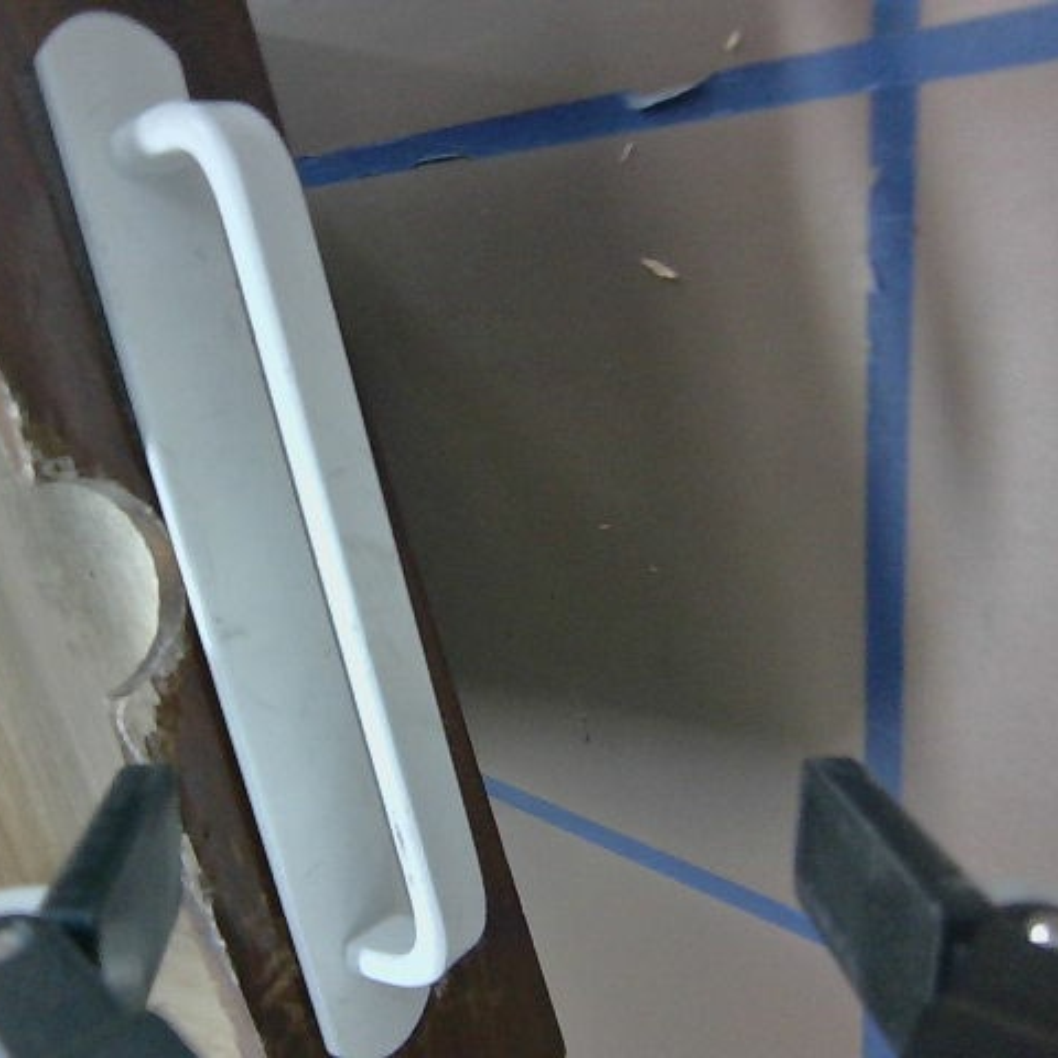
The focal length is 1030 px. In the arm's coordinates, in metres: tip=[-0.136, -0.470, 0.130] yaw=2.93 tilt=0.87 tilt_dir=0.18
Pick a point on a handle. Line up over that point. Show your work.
Handle: at (243, 159)
Going straight down, the gripper lands at: (907, 497)
Offset right in the picture ≈ -0.058 m
Offset up in the picture ≈ 0.084 m
Picture right, in the arm's axes = (cos(yaw), sin(yaw)) = (cos(2.93), sin(2.93)) = (-0.978, 0.210)
Picture up, in the arm's axes = (-sin(yaw), cos(yaw)) = (-0.210, -0.978)
Move = offset right × picture right + offset up × picture up = -0.058 × (-0.978, 0.210) + 0.084 × (-0.210, -0.978) = (0.039, -0.094) m
New position = tip + move = (-0.136, -0.470) + (0.039, -0.094) = (-0.097, -0.564) m
Length of the move = √(0.039² + (-0.094)²) = 0.102 m
Lined up before moving (within 0.02 m)? 0.102 ≥ 0.02, so no
